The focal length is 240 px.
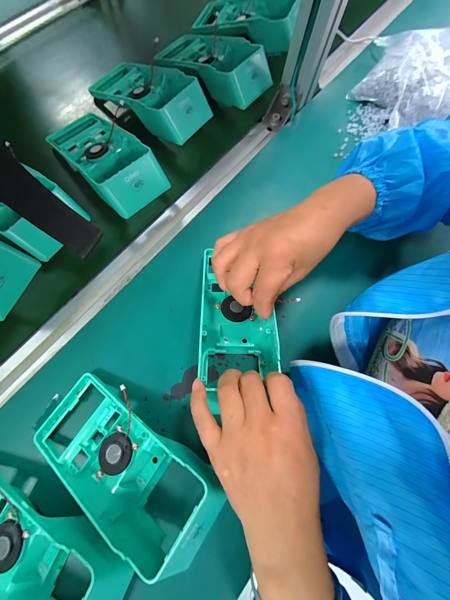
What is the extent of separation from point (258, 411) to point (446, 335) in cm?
16.1

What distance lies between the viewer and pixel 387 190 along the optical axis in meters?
0.227

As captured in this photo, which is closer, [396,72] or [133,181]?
[133,181]

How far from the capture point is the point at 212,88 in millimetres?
369

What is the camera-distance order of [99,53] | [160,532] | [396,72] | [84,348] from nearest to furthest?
[160,532] < [84,348] < [396,72] < [99,53]

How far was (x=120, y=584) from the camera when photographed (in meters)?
0.197

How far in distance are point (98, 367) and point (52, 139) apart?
325 mm

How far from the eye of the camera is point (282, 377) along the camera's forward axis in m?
0.205

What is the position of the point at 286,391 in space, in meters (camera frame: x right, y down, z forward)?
(0.050, 0.075, 0.196)

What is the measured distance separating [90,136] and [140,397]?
36.2cm

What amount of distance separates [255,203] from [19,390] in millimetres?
365

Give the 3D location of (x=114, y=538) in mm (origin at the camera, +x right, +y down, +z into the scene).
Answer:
(-90, 195, 198)

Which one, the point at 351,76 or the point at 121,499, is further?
the point at 351,76

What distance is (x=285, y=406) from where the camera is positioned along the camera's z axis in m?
0.188

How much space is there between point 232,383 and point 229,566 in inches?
8.00

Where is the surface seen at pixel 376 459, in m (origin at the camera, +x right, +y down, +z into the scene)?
(0.099, 0.104, 0.157)

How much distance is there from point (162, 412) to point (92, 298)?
15.8 centimetres

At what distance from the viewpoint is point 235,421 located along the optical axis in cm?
18.8

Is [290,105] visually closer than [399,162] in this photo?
No

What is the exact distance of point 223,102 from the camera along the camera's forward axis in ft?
1.241

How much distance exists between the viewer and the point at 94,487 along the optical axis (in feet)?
0.739

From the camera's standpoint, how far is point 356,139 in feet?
1.237

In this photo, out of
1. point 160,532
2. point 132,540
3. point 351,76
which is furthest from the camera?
point 351,76
